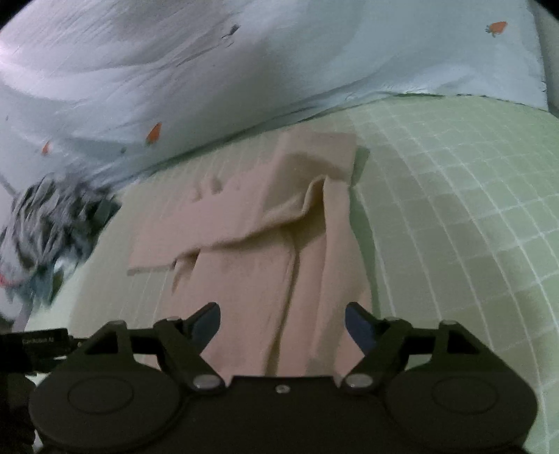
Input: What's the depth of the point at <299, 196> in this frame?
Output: About 10.6 inches.
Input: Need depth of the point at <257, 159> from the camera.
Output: About 18.1 inches from the camera.
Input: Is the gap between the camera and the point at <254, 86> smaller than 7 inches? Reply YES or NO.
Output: NO.
